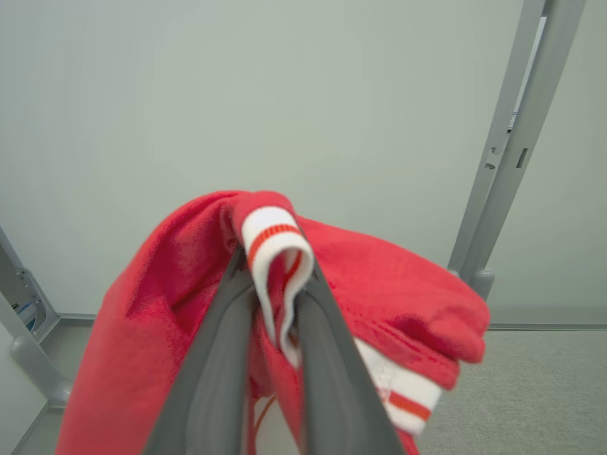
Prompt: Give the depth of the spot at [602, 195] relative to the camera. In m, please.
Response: 0.561 meters

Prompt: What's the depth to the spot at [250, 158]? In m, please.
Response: 0.518 meters

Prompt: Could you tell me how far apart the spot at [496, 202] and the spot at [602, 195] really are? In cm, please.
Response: 17.3 centimeters

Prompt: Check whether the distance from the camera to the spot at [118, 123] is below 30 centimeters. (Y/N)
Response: N

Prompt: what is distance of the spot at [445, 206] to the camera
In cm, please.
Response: 57.1 centimeters

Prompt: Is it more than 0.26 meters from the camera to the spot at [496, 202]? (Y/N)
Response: Y

